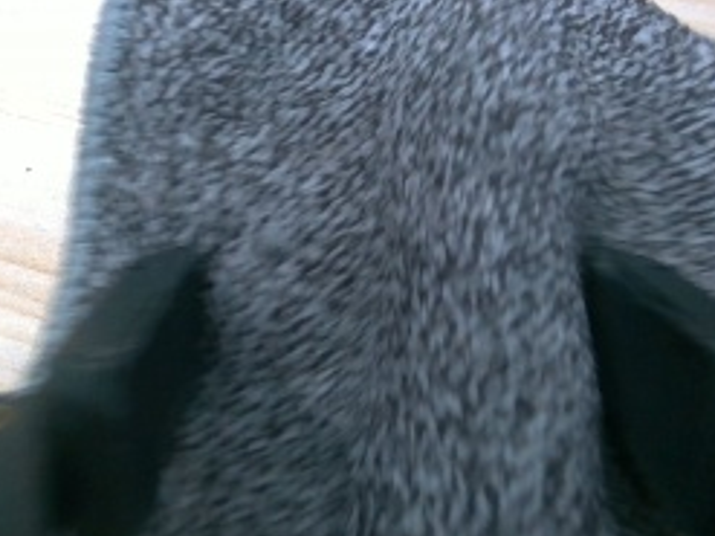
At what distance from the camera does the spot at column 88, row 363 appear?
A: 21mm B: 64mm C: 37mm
B
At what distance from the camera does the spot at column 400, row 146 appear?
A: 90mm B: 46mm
A
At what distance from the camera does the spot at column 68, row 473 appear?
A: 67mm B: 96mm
A
